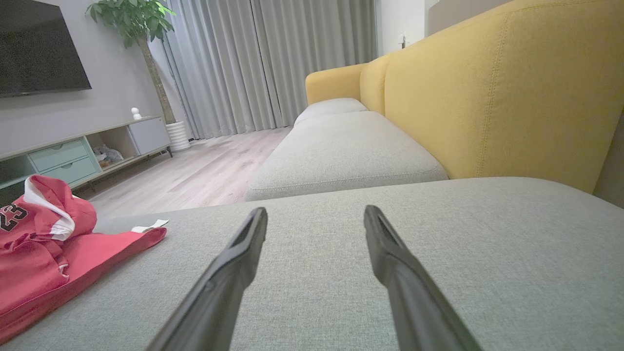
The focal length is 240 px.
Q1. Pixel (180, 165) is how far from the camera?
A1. 247.4 centimeters

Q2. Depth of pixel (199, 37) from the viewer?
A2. 326.2 centimeters

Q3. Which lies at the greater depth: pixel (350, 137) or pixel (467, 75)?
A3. pixel (350, 137)

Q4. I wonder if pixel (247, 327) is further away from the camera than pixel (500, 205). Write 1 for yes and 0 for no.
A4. 0

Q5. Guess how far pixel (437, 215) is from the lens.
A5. 33.0 centimeters

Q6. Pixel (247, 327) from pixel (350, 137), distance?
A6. 73.8 centimeters

